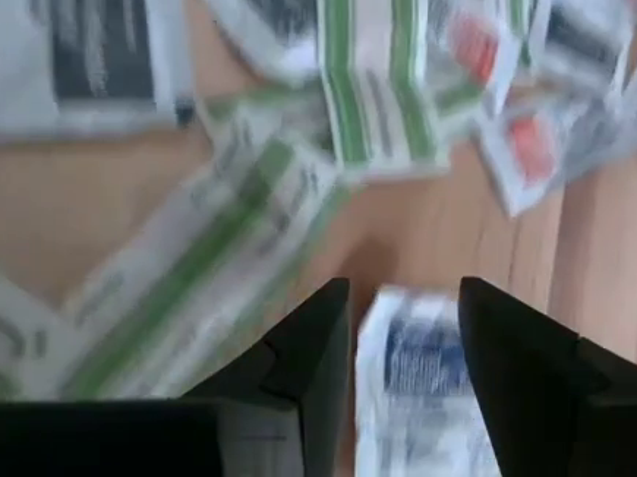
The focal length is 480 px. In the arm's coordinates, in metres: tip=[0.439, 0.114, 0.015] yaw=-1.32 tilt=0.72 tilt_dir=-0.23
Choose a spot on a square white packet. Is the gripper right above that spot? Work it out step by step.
Square white packet: at (409, 375)
Spot straight below the gripper: (370, 301)
Offset right in the picture: about 0.013 m
Offset up in the picture: about -0.019 m
Picture right, in the arm's axes = (cos(yaw), sin(yaw)) = (cos(-1.32), sin(-1.32)) = (0.248, -0.969)
Picture up, in the arm's axes = (-sin(yaw), cos(yaw)) = (0.969, 0.248)
Move = offset right * picture right + offset up * picture up = 0.013 * (0.248, -0.969) + (-0.019) * (0.969, 0.248) = (-0.015, -0.017) m
Goal = tip + move = (0.439, 0.114) + (-0.015, -0.017) = (0.424, 0.097) m
Length of the move = sqrt((-0.015)^2 + (-0.017)^2) = 0.023 m
Lined up (within 0.02 m)? 0.023 >= 0.02, so no
